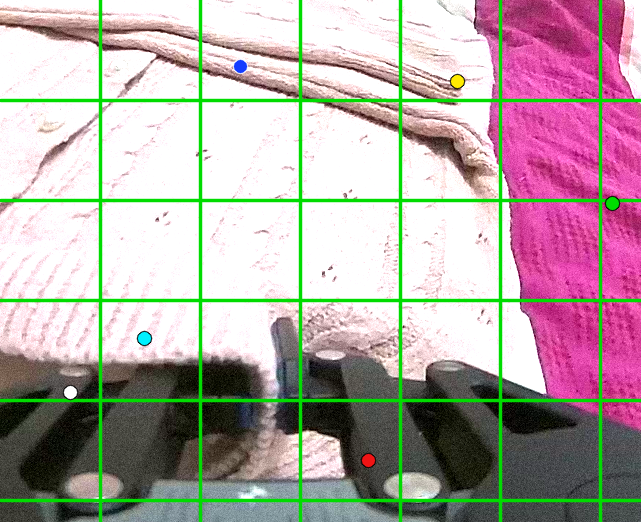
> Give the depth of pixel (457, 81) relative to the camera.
approximately 32.7 centimeters
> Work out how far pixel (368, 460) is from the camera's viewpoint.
approximately 6.6 centimeters
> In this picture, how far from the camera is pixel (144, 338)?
approximately 10.1 centimeters
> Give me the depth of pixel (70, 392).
approximately 7.9 centimeters
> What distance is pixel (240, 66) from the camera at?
approximately 30.0 centimeters
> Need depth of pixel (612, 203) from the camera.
approximately 30.9 centimeters
